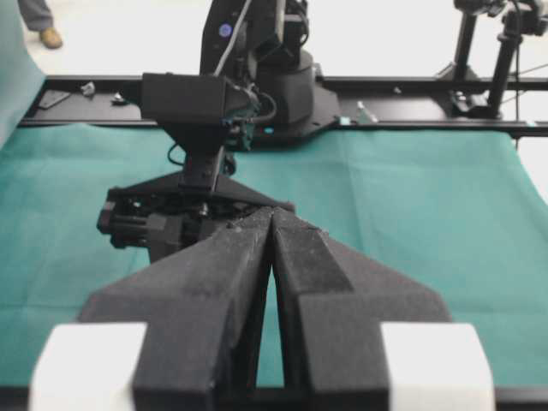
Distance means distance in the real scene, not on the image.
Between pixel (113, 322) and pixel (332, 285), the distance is 26 mm.
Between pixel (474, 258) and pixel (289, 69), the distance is 316 mm.
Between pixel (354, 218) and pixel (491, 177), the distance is 184 mm.
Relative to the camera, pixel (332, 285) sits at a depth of 66 mm.
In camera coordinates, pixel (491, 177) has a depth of 624 mm.
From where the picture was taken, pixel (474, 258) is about 521 mm away.
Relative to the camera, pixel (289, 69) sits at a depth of 674 mm.
